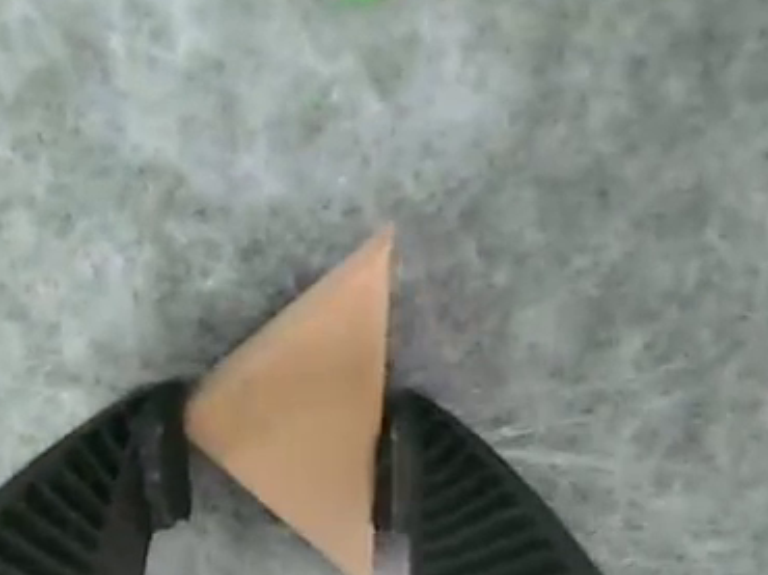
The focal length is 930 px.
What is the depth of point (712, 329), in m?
0.121
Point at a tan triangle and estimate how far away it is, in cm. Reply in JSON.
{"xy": [304, 395], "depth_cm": 11.0}
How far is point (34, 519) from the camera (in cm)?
9.5
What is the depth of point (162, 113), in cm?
10.8
